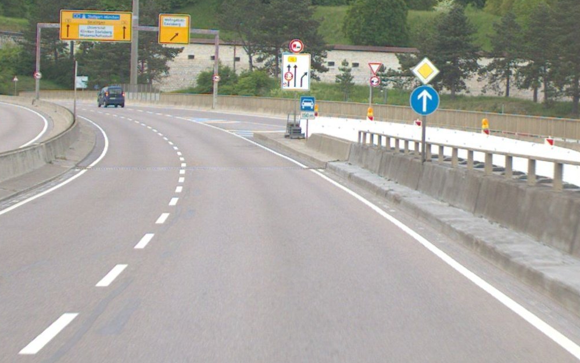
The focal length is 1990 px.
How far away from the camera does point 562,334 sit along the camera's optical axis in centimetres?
1491

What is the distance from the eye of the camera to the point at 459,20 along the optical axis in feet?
131

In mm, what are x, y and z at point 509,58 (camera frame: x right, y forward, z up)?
(4395, 39775, 2441)

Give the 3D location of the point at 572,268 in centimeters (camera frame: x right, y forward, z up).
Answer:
(275, 1937, -84)

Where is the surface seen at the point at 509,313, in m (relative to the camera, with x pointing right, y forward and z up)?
(1.83, 16.57, -1.09)

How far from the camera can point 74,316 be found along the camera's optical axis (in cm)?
1619

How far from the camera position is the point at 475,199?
33099mm

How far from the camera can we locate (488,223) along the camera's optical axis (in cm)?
2746

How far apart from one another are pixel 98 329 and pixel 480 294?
4465mm

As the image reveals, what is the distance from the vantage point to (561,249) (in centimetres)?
2223

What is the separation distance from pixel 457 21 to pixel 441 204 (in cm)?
800

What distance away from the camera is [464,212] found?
99.3 feet

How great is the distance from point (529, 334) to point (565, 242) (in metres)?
8.08

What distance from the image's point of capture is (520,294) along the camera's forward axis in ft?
60.0

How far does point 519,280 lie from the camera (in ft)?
65.7

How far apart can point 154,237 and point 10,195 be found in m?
11.3
